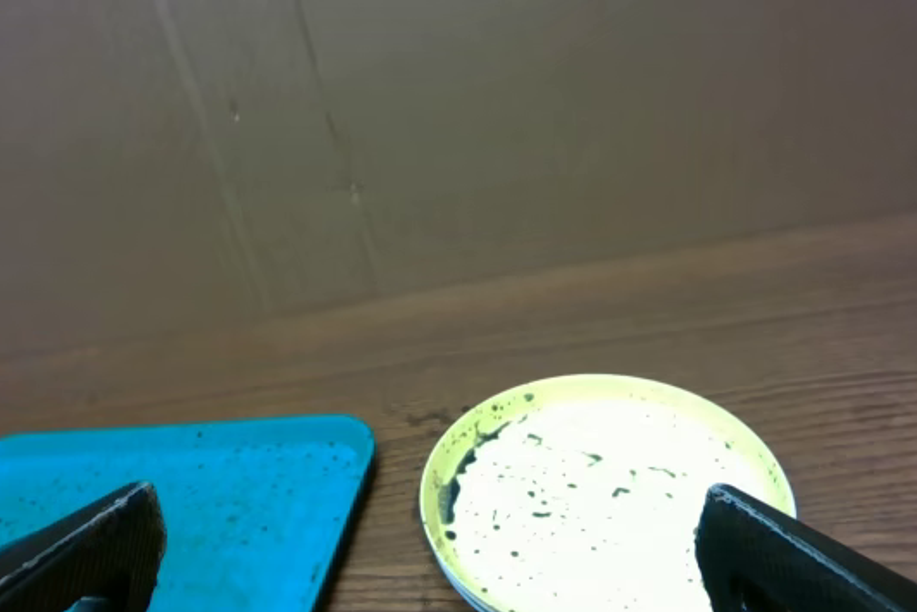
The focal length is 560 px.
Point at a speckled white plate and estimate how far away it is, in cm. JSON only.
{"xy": [573, 471], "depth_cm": 32.5}
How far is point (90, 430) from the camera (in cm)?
49.5
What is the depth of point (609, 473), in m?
0.318
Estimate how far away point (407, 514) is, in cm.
34.2
